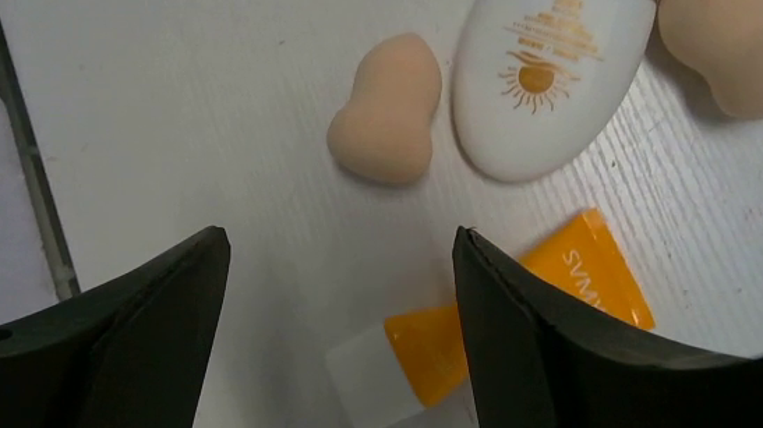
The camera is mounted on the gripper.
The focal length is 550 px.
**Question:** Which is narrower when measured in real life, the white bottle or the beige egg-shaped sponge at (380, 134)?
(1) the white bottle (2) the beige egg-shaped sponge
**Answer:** (2) the beige egg-shaped sponge

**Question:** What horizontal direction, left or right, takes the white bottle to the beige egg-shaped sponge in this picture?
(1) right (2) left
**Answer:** (2) left

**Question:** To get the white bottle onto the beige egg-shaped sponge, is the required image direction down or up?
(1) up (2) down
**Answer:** (2) down

